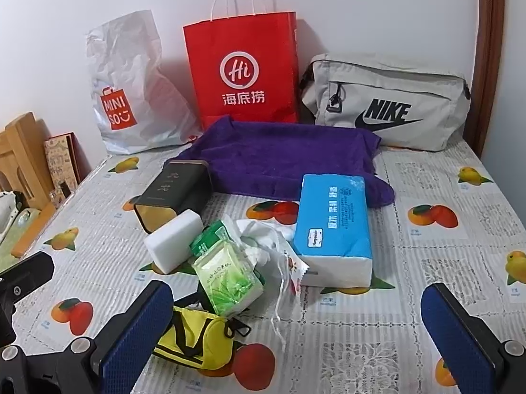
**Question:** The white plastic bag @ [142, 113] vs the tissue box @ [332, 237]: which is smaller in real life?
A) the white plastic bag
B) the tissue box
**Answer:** B

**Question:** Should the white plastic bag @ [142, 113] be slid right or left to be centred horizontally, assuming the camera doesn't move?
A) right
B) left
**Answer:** A

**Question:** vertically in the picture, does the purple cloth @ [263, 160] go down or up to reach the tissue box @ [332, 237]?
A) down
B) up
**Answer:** A

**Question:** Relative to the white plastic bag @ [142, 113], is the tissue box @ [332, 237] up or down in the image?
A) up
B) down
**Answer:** B

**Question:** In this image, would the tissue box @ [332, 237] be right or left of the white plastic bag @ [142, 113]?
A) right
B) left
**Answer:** A

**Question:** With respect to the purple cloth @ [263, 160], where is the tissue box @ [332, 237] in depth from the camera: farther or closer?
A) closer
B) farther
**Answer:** A

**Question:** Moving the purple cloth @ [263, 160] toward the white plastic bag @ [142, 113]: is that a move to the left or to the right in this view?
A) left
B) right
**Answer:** A

